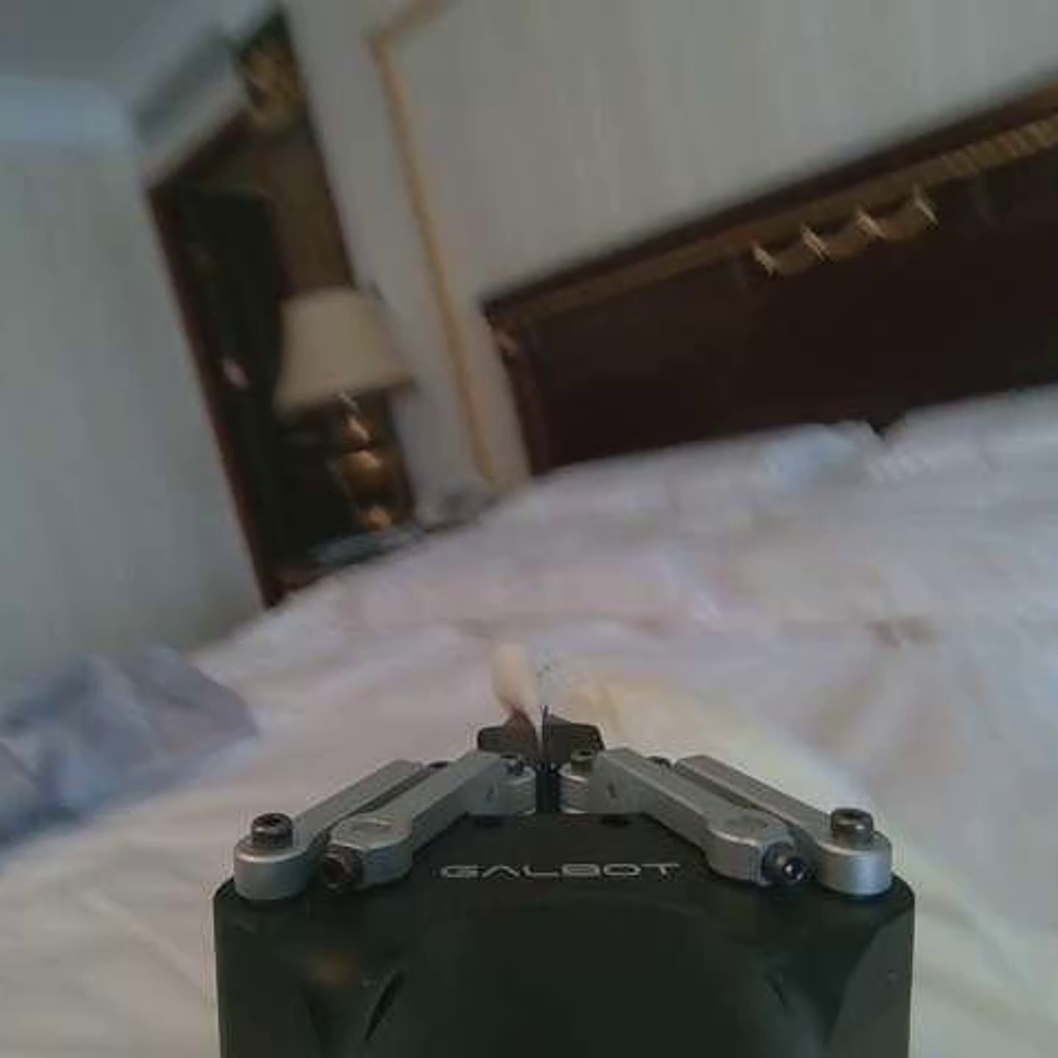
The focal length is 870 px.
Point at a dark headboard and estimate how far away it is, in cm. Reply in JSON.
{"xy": [1003, 252], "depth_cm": 155.6}
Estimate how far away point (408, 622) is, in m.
1.33
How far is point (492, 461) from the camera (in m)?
2.60
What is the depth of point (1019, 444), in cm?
123.7
